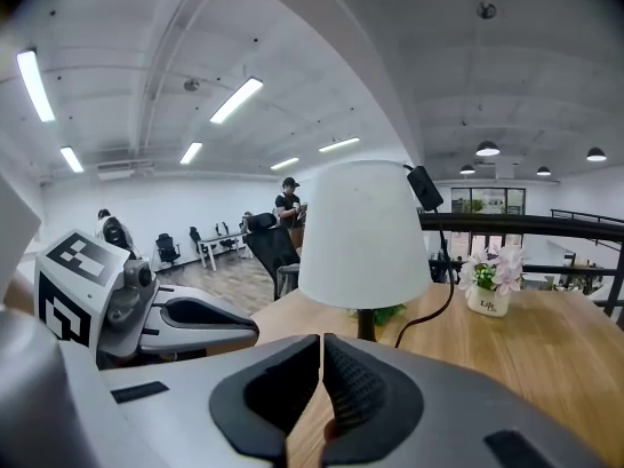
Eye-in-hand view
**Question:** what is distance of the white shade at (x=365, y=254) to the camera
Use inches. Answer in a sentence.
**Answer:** The distance from the camera to the white shade at (x=365, y=254) is 7.8 inches.

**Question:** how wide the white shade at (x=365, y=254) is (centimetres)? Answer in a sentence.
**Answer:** The width across the white shade at (x=365, y=254) works out to 16.2 centimetres.

